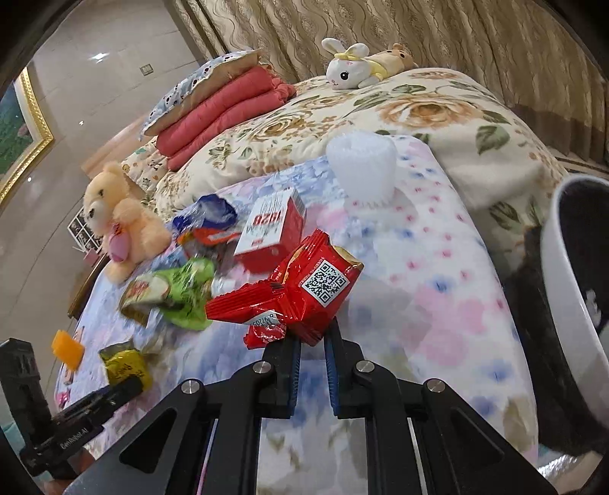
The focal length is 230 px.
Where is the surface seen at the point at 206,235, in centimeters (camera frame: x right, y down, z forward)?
(-10.8, -2.7, 22.8)

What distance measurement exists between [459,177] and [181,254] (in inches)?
15.17

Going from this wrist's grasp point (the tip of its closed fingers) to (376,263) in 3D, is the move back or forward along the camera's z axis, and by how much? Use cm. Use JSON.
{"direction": "forward", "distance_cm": 3.5}

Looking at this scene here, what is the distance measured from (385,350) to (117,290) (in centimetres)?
49.9

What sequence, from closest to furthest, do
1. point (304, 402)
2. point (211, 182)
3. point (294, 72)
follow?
point (304, 402) → point (211, 182) → point (294, 72)

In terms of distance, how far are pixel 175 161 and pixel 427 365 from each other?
103.0 cm

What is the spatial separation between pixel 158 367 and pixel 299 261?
0.638ft

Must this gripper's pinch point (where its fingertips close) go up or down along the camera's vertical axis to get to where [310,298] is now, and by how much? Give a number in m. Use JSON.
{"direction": "up", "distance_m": 0.021}

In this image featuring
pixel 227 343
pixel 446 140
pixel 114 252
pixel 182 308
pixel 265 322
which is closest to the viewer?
pixel 265 322

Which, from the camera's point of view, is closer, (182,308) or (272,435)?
(272,435)

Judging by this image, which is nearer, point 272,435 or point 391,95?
point 272,435

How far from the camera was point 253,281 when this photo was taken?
20.7cm

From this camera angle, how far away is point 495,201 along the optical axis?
0.254 meters

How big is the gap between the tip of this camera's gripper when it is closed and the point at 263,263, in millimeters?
87

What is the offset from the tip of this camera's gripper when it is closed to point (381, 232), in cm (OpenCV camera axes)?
(5.7, -6.0, 5.3)

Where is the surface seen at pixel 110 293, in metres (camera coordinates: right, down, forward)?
(-0.439, 0.070, 0.376)

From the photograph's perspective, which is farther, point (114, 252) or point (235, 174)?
point (235, 174)

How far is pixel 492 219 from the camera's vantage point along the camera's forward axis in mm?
272

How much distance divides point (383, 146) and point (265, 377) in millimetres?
181

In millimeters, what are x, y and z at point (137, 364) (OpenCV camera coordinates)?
(-153, 92, 151)

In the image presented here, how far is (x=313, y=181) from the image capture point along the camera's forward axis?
0.942 feet

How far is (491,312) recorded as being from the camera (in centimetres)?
10.4

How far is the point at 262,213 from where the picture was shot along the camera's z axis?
0.725ft

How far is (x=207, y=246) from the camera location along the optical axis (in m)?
0.232

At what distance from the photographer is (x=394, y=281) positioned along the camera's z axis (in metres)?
0.149

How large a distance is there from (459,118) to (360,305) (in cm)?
33.0

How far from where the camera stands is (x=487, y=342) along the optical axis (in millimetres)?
96
